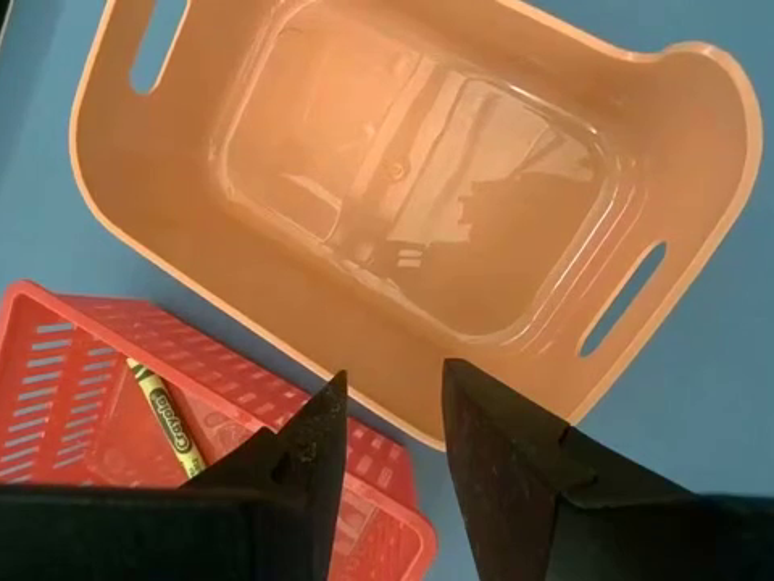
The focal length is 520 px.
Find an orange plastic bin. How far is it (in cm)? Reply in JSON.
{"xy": [405, 170], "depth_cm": 17.8}
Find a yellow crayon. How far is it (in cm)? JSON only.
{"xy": [191, 451], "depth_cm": 22.0}
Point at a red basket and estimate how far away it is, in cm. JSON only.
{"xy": [65, 430], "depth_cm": 22.2}
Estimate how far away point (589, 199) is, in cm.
16.2
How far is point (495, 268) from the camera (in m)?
0.174
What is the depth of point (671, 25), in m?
0.152
